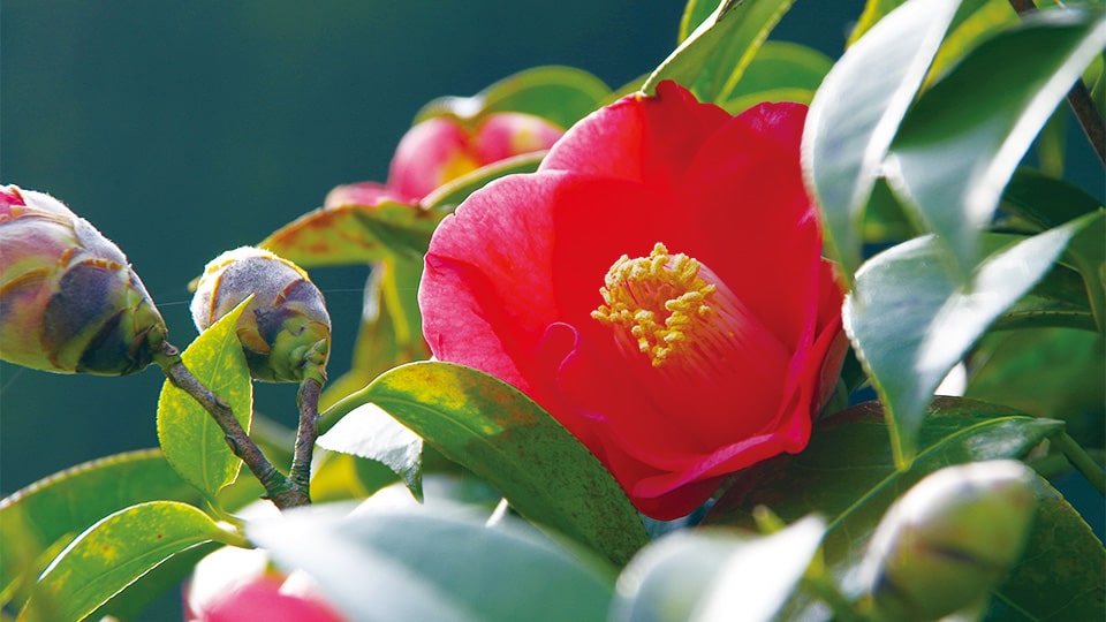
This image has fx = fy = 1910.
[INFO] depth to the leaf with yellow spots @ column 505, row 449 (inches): 10.4
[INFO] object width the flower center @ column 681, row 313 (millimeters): 16
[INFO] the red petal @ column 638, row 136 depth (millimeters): 286
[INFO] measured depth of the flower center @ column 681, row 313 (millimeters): 284
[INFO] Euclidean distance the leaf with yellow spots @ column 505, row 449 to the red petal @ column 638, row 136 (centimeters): 5.4
